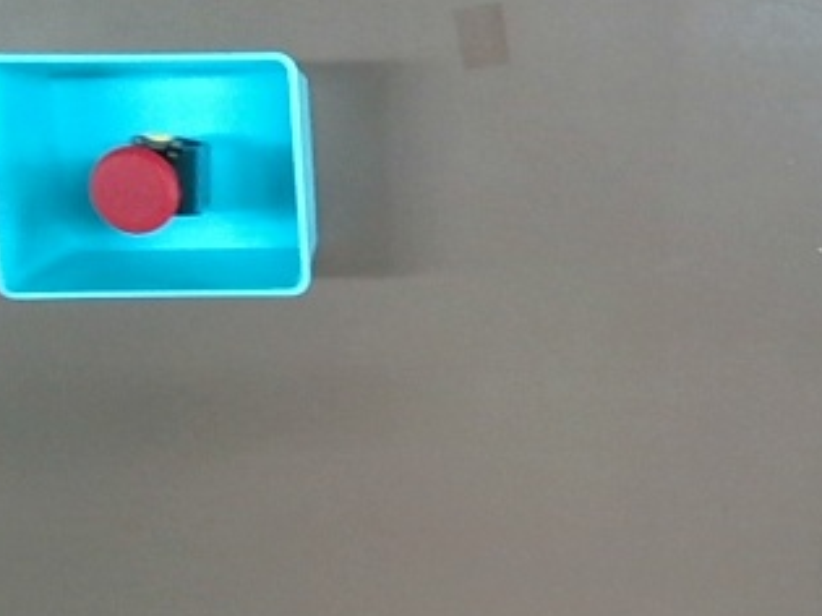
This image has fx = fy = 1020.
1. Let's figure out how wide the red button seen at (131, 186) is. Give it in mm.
It's about 38 mm across.
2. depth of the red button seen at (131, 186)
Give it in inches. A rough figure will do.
The camera is 17 in from the red button seen at (131, 186).
